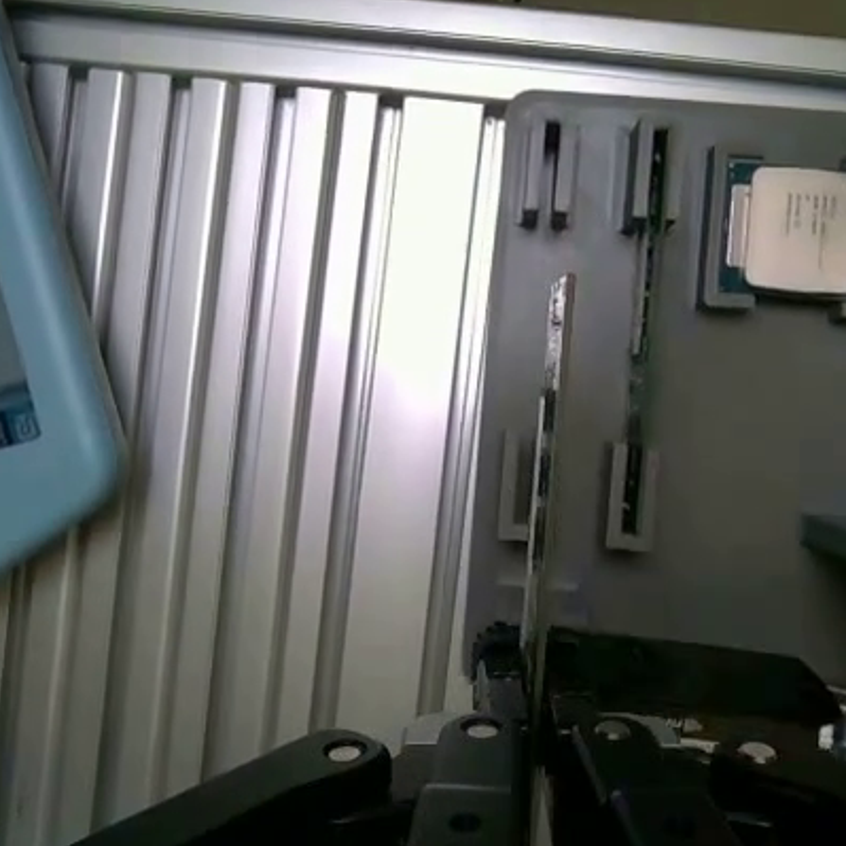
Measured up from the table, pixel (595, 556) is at 1.5 centimetres.
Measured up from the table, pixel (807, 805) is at 21.2 centimetres.
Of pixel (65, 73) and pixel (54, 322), pixel (65, 73) is lower.
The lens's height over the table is 30.7 centimetres.
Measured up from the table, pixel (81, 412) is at 3.9 centimetres.
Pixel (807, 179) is 2.5 centimetres above the table.
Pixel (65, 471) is 3.9 centimetres above the table.
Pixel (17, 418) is 3.8 centimetres above the table.
